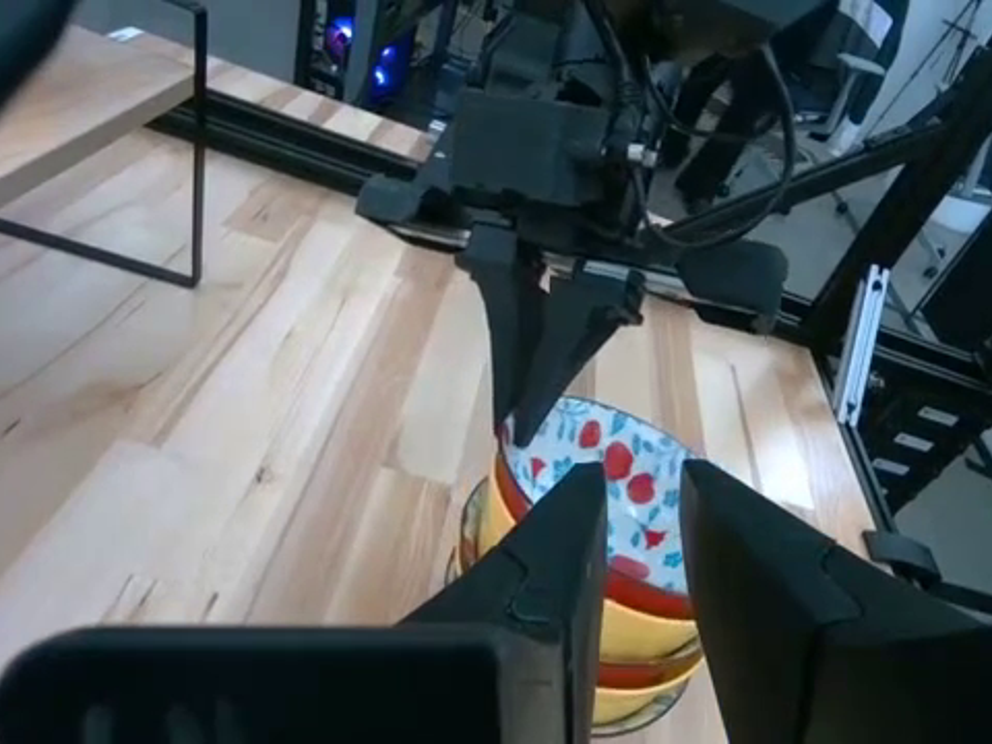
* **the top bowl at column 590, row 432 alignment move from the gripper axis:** left 1 cm; down 8 cm
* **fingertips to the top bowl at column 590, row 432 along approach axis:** 20 cm
